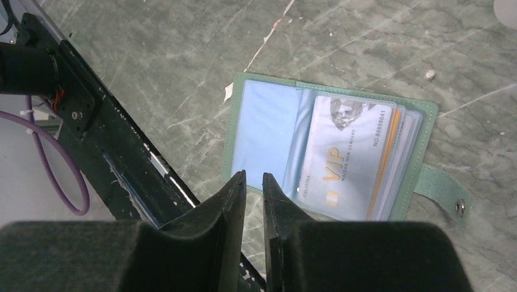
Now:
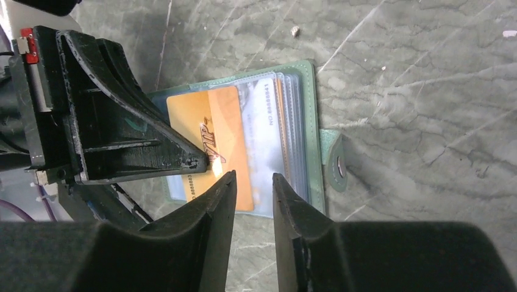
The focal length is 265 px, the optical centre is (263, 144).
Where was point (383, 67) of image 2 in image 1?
[501, 133]
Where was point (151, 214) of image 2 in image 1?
[190, 185]
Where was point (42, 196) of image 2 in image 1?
[33, 129]
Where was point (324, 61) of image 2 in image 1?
[448, 109]
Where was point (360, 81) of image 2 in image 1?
[476, 136]
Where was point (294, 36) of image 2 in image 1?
[427, 78]
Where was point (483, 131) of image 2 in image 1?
out of view
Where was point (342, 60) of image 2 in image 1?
[466, 114]
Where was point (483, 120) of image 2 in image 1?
out of view
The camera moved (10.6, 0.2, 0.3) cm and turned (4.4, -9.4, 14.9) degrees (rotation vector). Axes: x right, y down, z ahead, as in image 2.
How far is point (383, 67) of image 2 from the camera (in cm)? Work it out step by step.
In image 1: (501, 133)
Lens distortion: small
Without the rotation = (501, 133) rotated by (-4.4, 9.4, -14.9) degrees = (579, 75)
Disparity in x = 579 - 383 = 196 px
Pixels from centre = 579 - 263 = 316 px
Depth = (focal length × move right - pixels from centre × move ahead) / disparity = (265 × 10.6 - 316 × 0.3) / 196 = (2809 - 94.8) / 196 = 2714.2 / 196 = 13.8 cm
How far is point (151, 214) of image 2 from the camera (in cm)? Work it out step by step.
In image 1: (190, 185)
Lens distortion: small
Without the rotation = (190, 185) rotated by (-4.4, 9.4, -14.9) degrees = (249, 216)
Disparity in x = 249 - 151 = 98 px
Pixels from centre = 249 - 263 = -14 px
Depth = (focal length × move right - pixels from centre × move ahead) / disparity = (265 × 10.6 - (-14) × 0.3) / 98 = (2809 - (-4.2)) / 98 = 2813.2 / 98 = 28.7 cm
